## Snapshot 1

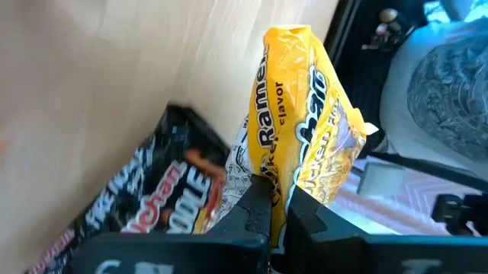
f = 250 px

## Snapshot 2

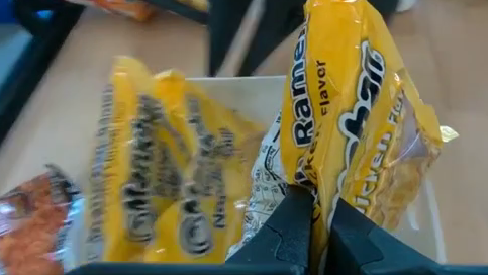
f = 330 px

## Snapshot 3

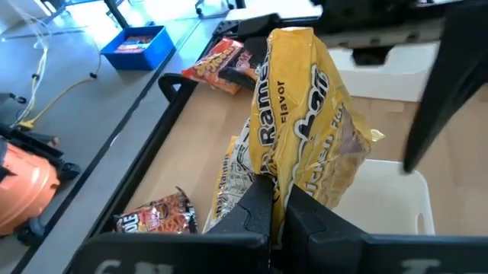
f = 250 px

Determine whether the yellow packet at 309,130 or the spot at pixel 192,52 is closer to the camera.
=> the yellow packet at 309,130
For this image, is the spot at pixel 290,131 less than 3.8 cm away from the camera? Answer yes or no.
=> no
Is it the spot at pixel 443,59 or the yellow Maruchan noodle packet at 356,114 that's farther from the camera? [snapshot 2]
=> I'd go with the spot at pixel 443,59.
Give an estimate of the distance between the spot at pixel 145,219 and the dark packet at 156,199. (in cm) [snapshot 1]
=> They're about 1.2 cm apart.
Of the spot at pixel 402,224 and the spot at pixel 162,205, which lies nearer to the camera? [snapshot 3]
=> The spot at pixel 402,224, I think.
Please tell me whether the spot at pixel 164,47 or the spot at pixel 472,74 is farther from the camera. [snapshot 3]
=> The spot at pixel 164,47 lies farther out.
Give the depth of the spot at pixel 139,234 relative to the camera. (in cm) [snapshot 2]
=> Approximately 16.5 cm.
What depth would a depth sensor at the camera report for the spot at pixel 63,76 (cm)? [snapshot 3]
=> The camera is 260.1 cm from the spot at pixel 63,76.
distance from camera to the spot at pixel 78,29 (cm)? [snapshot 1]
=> I'd estimate 11.7 cm.
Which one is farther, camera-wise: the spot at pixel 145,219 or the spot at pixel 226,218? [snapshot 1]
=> Looks like the spot at pixel 145,219.
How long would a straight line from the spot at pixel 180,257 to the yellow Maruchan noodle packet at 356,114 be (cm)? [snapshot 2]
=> approx 10.7 cm
